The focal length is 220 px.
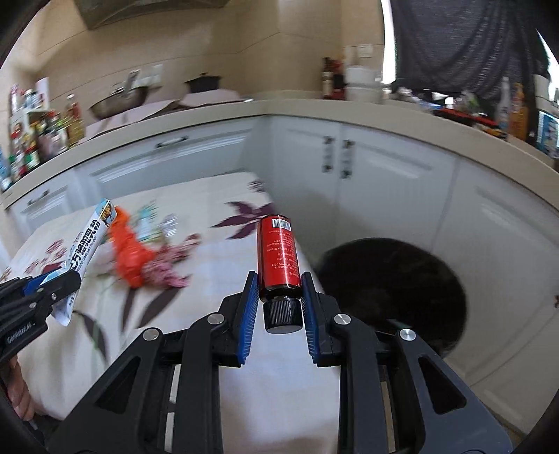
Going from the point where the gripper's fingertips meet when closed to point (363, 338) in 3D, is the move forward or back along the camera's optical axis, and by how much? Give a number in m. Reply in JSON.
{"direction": "back", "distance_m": 0.064}

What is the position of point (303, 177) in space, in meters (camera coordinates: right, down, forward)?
(0.088, -0.181, 0.800)

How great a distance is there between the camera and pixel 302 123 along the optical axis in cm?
69.2

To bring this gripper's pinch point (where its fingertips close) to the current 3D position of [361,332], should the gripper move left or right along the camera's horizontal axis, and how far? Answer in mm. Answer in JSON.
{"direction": "right", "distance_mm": 29}

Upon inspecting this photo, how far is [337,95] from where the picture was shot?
0.907 metres

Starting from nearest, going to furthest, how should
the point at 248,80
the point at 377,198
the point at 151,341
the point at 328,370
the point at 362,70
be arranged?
the point at 151,341 < the point at 328,370 < the point at 377,198 < the point at 362,70 < the point at 248,80

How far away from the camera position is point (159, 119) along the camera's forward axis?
0.586 m

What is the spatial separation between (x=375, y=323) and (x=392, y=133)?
434 millimetres

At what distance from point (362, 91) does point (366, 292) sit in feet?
2.949

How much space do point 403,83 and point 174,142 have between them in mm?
994

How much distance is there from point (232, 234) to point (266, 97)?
0.940 m

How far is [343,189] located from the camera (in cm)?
65.6

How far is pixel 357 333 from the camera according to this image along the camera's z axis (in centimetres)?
6.8

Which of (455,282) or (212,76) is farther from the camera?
(212,76)

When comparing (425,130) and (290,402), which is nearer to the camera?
(290,402)

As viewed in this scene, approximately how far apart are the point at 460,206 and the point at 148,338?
0.539 meters

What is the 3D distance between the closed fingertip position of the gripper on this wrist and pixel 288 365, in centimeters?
8.0

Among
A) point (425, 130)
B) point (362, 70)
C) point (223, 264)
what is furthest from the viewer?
point (362, 70)

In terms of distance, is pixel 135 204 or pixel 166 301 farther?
pixel 135 204

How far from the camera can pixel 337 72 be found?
2.797ft

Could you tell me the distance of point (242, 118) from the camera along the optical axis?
77.6 centimetres

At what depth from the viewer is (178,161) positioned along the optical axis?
2.337 feet

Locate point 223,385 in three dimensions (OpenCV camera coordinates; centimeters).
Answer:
(-4.5, 12.7, 13.3)

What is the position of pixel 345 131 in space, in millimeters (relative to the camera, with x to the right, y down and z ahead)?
(186, -270, 557)

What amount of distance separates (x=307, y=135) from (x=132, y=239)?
63.4 cm

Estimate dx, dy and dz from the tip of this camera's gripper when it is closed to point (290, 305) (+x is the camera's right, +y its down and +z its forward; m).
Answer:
(0.004, 0.003, -0.028)

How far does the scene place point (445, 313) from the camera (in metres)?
0.272
